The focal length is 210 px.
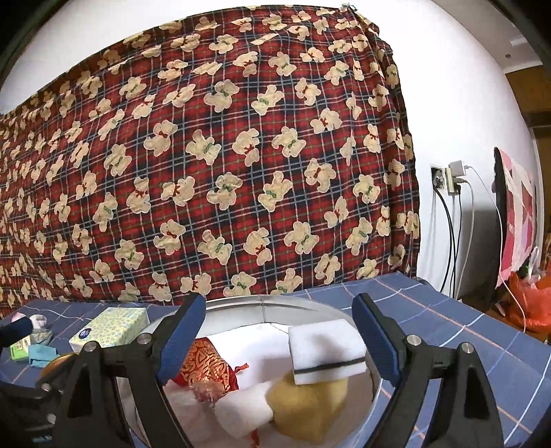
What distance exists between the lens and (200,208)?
1.307 feet

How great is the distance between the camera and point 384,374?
0.208 feet

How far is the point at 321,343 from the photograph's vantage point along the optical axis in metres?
0.133

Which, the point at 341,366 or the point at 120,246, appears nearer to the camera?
the point at 341,366

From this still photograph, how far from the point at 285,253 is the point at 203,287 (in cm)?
19.4

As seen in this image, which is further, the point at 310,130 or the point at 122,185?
the point at 310,130

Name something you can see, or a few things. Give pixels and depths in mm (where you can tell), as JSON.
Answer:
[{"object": "white sponge", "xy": [324, 348], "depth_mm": 128}, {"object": "blue cloth", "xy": [40, 353]}, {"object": "blue checked tablecloth", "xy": [430, 331], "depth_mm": 237}, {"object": "yellow sponge", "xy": [307, 403], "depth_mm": 110}, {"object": "round metal tin", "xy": [262, 302], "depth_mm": 312}, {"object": "white roll", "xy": [241, 414], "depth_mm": 124}]

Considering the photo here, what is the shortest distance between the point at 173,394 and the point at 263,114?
48.4 cm

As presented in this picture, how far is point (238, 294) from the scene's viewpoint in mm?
452

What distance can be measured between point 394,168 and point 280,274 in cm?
38.1

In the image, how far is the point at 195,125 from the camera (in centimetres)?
36.1

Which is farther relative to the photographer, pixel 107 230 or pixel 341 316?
pixel 107 230

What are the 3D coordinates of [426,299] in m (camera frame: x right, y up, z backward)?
(0.293, -0.123, -0.329)

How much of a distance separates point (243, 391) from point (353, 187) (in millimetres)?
457

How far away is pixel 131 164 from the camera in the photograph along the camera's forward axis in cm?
33.9

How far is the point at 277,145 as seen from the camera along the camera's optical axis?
42.0 centimetres

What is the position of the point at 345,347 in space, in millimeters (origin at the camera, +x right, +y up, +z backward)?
(45, -73, -122)

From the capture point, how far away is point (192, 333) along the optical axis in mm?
91
